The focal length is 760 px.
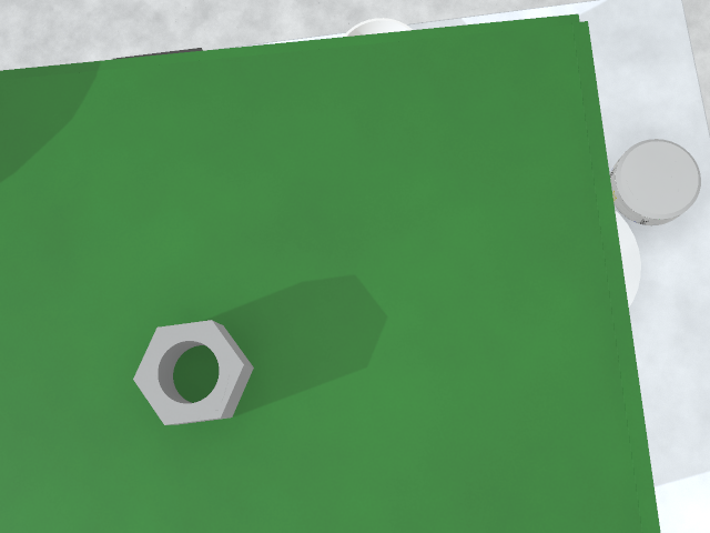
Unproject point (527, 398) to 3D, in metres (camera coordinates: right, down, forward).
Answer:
(0.058, 0.044, 0.259)

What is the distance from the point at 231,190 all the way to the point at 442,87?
8.6cm

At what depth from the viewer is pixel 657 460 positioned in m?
0.755

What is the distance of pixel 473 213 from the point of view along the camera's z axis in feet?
0.891

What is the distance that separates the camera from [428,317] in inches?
10.46

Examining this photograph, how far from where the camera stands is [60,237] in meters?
0.280

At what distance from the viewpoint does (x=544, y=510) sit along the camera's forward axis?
25.1 cm

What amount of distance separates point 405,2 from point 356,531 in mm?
1607

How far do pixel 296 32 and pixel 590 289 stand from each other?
1555 millimetres

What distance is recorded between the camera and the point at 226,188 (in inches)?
11.00

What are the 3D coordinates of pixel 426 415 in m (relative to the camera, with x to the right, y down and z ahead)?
(0.024, 0.051, 0.260)

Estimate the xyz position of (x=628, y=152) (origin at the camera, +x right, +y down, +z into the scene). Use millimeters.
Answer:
(280, -116, 781)

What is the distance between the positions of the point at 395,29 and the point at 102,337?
64.3 centimetres

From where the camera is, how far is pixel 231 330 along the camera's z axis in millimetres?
269

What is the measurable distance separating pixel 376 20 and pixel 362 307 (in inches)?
24.63

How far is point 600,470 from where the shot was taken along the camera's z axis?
0.829ft

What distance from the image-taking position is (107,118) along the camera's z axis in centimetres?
28.8

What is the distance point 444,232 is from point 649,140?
23.27 inches
